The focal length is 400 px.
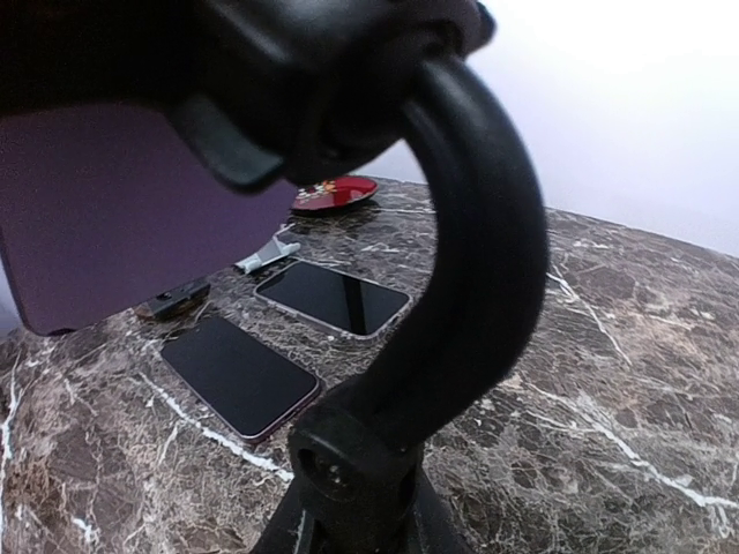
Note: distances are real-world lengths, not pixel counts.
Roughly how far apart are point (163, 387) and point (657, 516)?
354 millimetres

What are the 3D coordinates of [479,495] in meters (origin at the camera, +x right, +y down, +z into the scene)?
(0.066, 0.117, 0.185)

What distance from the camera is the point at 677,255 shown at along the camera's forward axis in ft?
1.188

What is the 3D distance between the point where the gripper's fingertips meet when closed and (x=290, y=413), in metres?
0.168

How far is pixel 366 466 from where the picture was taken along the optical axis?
0.054m

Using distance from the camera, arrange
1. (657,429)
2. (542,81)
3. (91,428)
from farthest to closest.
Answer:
(542,81), (91,428), (657,429)

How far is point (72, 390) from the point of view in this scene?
28.8cm

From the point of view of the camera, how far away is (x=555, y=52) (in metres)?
0.435

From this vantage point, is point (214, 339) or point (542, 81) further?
point (542, 81)

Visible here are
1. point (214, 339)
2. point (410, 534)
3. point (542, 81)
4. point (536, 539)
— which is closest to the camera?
point (410, 534)

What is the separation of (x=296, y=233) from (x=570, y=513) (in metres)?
0.456

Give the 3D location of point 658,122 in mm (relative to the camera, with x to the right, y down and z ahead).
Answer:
(385, -199, 380)

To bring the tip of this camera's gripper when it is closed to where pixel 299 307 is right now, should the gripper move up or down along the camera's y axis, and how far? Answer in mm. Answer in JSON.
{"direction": "up", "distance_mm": 25}

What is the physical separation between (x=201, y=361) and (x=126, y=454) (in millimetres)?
98

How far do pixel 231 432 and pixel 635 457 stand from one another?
260 millimetres

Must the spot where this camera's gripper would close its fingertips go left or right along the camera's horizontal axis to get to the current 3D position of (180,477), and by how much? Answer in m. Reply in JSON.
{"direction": "left", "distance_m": 0.113}

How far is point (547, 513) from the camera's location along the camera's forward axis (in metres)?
0.167

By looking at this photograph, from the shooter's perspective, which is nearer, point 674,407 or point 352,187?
point 674,407

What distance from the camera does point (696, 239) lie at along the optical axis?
397 millimetres

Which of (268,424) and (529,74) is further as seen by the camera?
(529,74)

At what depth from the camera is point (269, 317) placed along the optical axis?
0.362m

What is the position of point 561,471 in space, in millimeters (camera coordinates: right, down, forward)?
(116, 110, 187)

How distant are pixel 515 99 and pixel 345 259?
0.349m

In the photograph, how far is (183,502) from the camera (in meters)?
0.196

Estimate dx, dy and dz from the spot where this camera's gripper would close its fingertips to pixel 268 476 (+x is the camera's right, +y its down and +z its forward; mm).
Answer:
(-54, 67, 120)

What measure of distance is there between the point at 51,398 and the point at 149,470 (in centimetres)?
15.9

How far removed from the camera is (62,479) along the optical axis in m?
0.204
